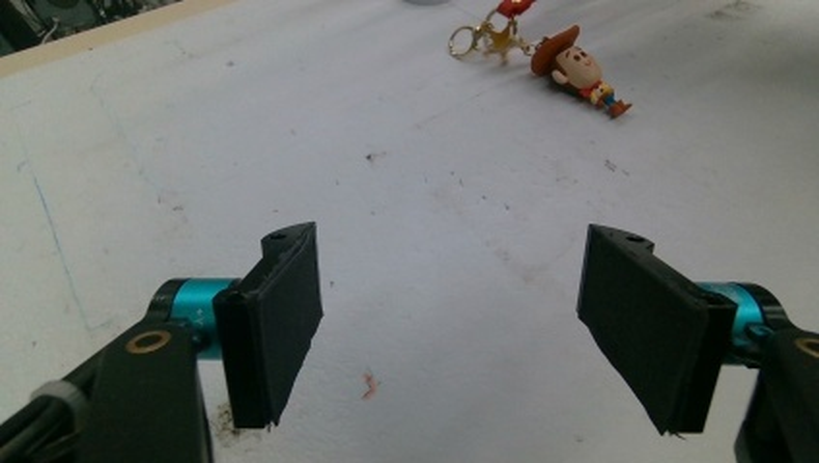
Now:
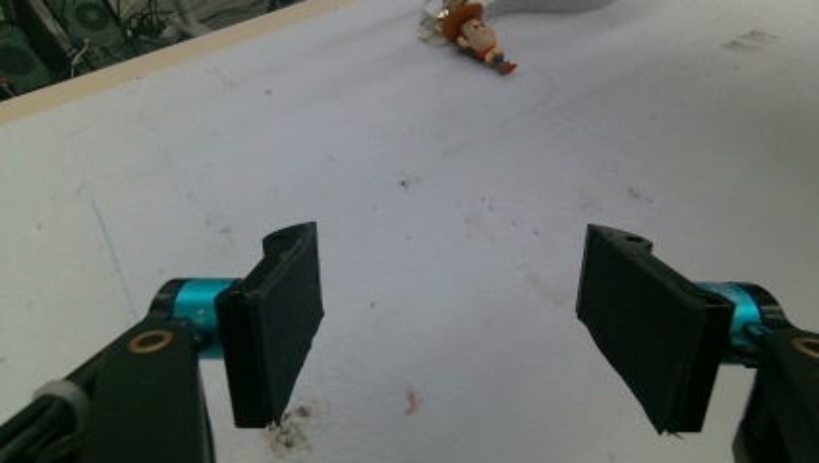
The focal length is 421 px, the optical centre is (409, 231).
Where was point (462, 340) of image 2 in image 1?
[425, 319]
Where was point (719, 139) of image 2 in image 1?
[700, 110]
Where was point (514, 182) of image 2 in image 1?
[486, 155]
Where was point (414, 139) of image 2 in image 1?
[382, 112]
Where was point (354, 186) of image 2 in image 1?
[317, 160]
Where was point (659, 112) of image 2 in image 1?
[639, 83]
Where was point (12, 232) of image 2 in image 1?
out of view
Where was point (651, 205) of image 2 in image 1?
[628, 178]
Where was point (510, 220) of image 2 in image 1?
[481, 195]
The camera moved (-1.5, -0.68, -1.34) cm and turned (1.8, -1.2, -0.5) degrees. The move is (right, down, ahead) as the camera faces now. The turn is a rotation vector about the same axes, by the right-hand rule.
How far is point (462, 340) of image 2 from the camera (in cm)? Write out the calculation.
In image 1: (425, 319)
Lens distortion: small
Corrected for the turn = (425, 319) rotated by (-1.8, 1.2, 0.5) degrees = (433, 333)
Disparity in x = 433 - 462 = -29 px
Pixels from centre = 433 - 409 = 24 px
Depth = (focal length * move right - pixels from centre * move ahead) / disparity = (421 * (-1.5) - 24 * (-1.34)) / (-29) = (-631.5 - (-32.16)) / (-29) = -599.34 / (-29) = 20.7 cm
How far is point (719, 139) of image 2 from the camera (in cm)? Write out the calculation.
In image 1: (700, 110)
Lens distortion: small
Corrected for the turn = (700, 110) rotated by (-1.8, 1.2, 0.5) degrees = (712, 125)
Disparity in y = 125 - 139 = -14 px
Pixels from centre = 125 - 231 = -106 px
Depth = (focal length * move down - pixels from centre * move ahead) / disparity = (421 * (-0.68) - (-106) * (-1.34)) / (-14) = (-286.28 - 142.04) / (-14) = -428.32 / (-14) = 30.6 cm
